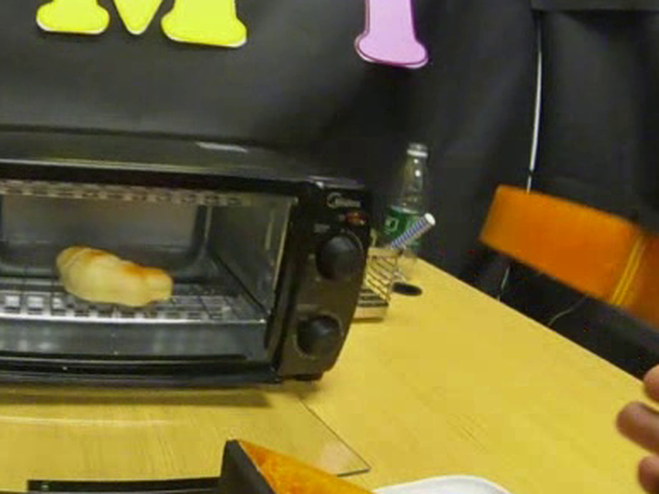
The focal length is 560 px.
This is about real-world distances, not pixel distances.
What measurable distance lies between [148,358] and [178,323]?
0.146ft

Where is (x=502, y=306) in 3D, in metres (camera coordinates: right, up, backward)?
(0.260, -0.097, -0.772)

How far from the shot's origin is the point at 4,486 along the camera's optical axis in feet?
0.79

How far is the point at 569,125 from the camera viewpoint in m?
1.06

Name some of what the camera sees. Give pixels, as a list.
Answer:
- electric oven (132, 258)

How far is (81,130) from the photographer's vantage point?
0.72 meters

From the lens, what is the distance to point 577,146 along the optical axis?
107.2 cm

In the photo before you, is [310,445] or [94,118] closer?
[310,445]

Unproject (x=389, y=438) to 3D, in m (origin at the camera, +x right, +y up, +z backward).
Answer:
(0.056, -0.160, -0.394)

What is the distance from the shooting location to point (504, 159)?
1.08 meters

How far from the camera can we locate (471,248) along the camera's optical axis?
1131 millimetres

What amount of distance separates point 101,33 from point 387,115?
52.3 cm

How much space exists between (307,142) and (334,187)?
0.54m

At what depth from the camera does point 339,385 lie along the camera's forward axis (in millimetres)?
458

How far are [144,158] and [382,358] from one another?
312 millimetres

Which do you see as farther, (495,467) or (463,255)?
(463,255)

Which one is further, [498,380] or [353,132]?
[353,132]

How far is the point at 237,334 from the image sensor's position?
16.86 inches
